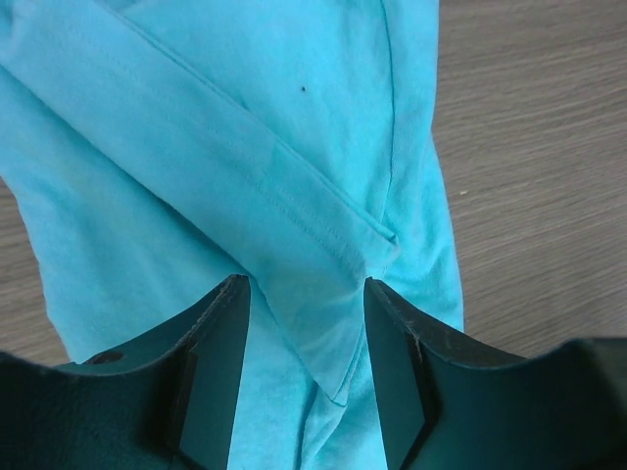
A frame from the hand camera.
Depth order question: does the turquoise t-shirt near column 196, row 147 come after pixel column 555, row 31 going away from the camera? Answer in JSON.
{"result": false}
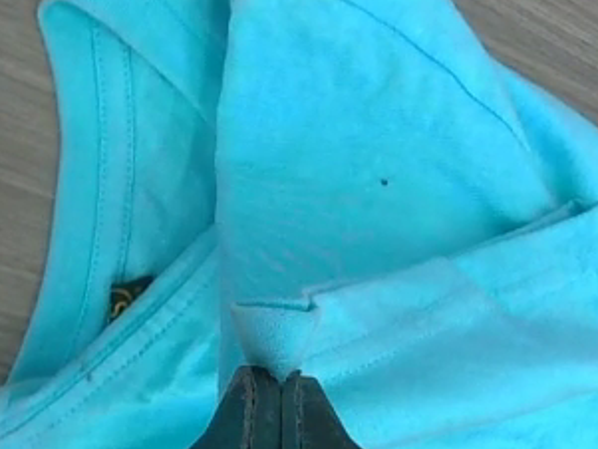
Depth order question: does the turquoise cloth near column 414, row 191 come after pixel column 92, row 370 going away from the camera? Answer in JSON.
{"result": true}
